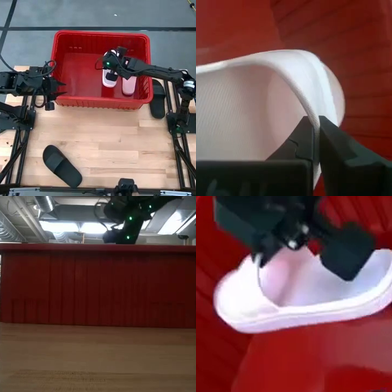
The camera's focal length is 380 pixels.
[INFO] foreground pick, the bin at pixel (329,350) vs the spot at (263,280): The spot at (263,280).
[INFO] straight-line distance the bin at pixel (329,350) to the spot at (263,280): 18.4 centimetres.
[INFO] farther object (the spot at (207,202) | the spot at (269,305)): The spot at (207,202).
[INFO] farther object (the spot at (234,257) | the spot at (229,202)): The spot at (234,257).
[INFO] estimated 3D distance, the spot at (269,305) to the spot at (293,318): 3.0 centimetres.
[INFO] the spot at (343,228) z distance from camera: 37.6 centimetres.
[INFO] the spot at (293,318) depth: 43.0 centimetres.
